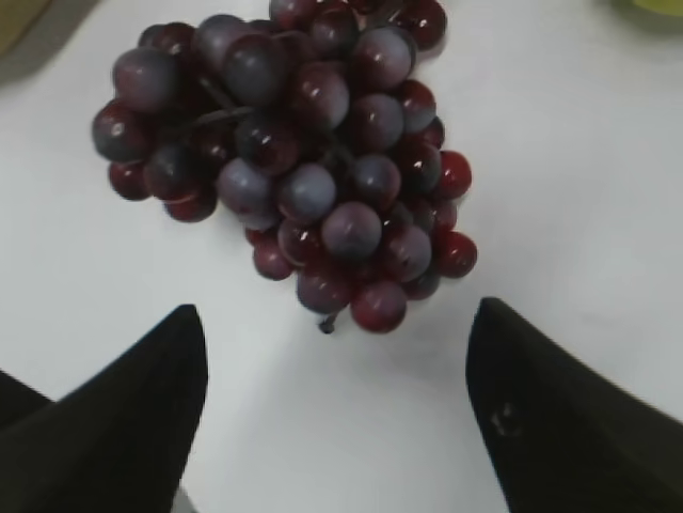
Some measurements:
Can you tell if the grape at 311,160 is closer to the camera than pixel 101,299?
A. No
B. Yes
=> B.
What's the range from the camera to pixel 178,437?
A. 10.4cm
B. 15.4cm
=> A.
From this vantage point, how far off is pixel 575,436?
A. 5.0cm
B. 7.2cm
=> B.
